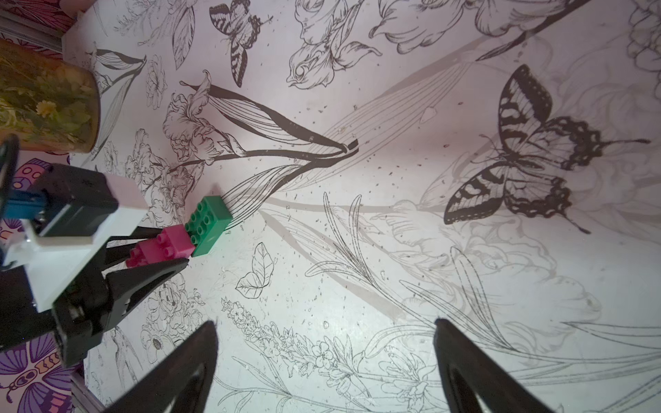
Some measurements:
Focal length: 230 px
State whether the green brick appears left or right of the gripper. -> left
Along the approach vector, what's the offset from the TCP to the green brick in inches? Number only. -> 6
